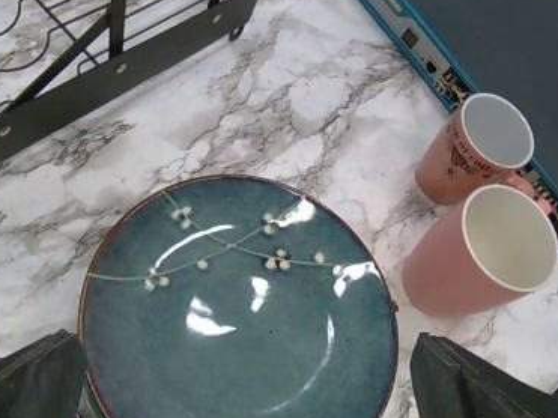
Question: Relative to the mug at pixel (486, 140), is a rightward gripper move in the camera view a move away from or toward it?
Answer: toward

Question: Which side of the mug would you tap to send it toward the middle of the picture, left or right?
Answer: right

